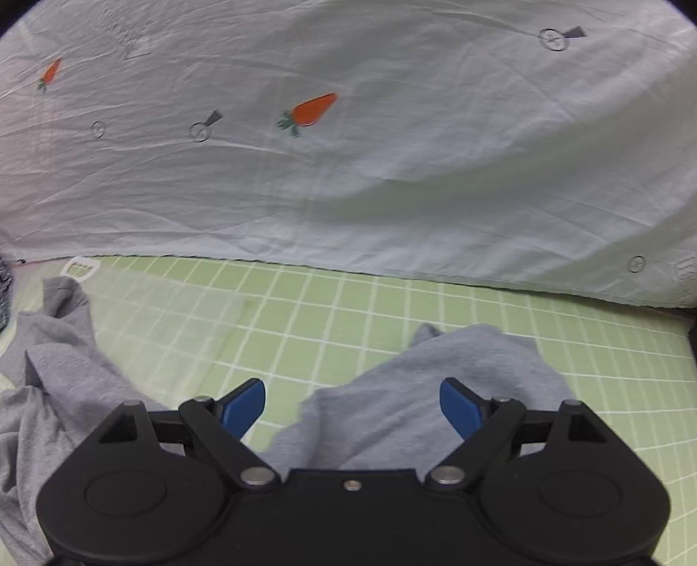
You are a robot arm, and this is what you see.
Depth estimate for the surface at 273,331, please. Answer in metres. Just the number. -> 0.316
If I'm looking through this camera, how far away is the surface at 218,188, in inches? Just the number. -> 14.7
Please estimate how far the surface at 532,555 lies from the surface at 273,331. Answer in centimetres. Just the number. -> 30.4
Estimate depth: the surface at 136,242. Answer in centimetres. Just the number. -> 40.3
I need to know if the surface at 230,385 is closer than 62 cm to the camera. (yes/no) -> yes
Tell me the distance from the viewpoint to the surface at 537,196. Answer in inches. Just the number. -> 12.0
